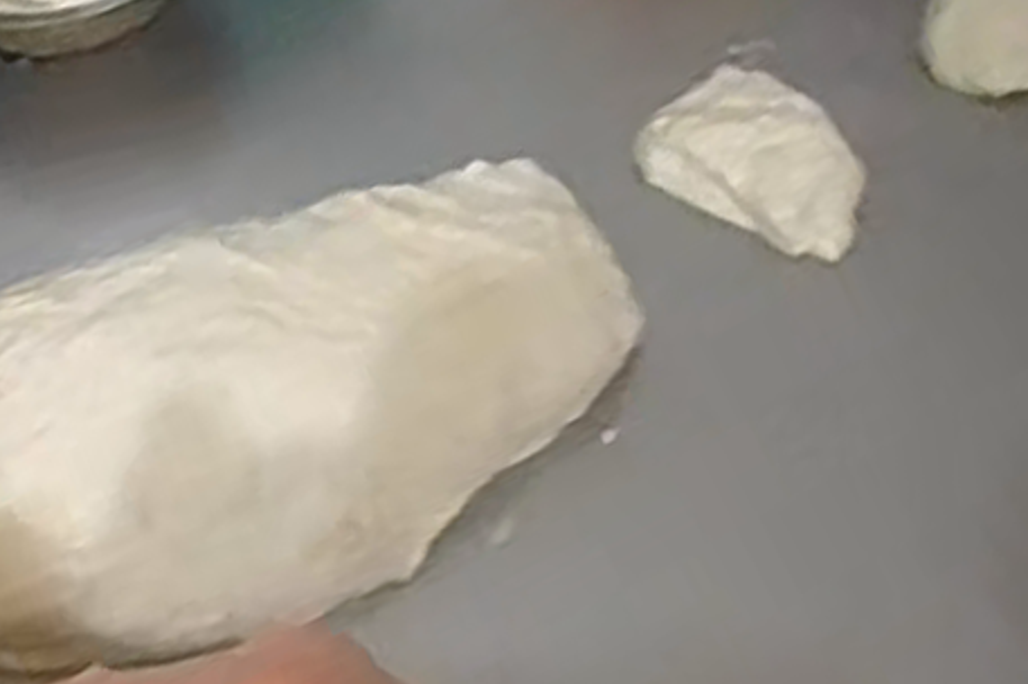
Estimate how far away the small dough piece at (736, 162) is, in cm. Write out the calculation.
Opposite edges: (639, 131), (855, 239)
Real size ≈ 10.6 cm
Size in pixels = √((855 − 639)² + (239 − 131)²) = 241 px
Focal length ≈ 1750 px
Depth = focal length × real size ÷ size in pixels = 1750 × 10.6 ÷ 241 = 77.0 cm
